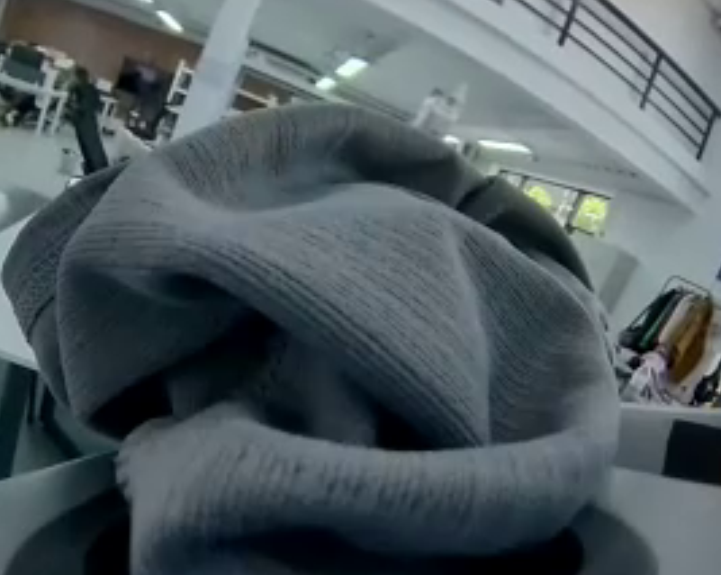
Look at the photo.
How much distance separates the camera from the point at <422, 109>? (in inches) The camera is 132.8 in from the point at <422, 109>.
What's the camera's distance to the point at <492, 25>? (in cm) I'd say 288.7 cm.
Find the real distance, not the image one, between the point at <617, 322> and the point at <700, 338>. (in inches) It's about 51.4 in.
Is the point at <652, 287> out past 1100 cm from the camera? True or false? False.
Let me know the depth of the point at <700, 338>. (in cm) The point at <700, 338> sits about 376.3 cm away.
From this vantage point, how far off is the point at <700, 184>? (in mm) About 4113 mm from the camera.
